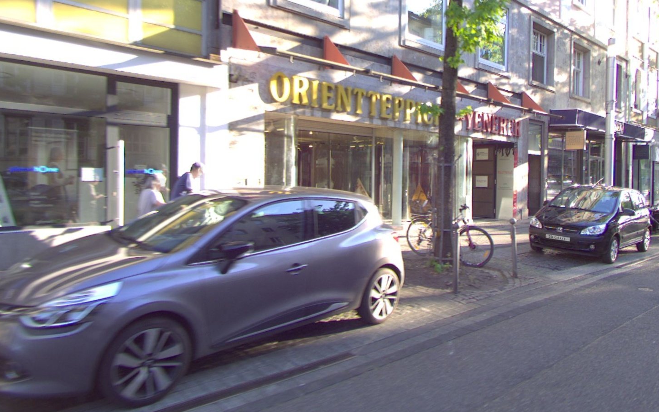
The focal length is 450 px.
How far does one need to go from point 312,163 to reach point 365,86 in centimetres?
675

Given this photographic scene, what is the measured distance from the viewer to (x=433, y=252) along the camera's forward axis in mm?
7497

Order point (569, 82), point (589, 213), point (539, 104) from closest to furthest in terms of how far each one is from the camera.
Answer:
1. point (589, 213)
2. point (539, 104)
3. point (569, 82)

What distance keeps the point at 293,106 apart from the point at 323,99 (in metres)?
0.85

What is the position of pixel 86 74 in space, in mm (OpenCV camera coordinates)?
(-4245, -2219, 7873)

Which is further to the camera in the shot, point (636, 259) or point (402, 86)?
point (402, 86)

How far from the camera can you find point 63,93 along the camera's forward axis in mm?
9973

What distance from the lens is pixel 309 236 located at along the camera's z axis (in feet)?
14.3

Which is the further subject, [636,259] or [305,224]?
[636,259]

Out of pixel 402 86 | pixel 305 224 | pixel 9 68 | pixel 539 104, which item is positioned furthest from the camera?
pixel 539 104

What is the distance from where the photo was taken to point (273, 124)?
12.2 metres

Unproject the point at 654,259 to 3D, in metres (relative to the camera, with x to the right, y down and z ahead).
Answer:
(6.73, 1.07, 9.34)

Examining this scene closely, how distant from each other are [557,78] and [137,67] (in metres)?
16.3

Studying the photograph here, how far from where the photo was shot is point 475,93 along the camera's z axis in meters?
14.3

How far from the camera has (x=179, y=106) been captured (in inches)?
328

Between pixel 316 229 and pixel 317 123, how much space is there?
7097mm

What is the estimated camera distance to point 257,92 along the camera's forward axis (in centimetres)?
928

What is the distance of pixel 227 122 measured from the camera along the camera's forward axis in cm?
891

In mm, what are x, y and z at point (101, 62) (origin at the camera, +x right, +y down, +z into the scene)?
(-3619, -2193, 7146)

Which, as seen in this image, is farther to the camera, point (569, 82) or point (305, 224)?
point (569, 82)

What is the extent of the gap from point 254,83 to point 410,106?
15.8 ft

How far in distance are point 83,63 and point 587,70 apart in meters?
20.7

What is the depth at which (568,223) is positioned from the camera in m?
9.65
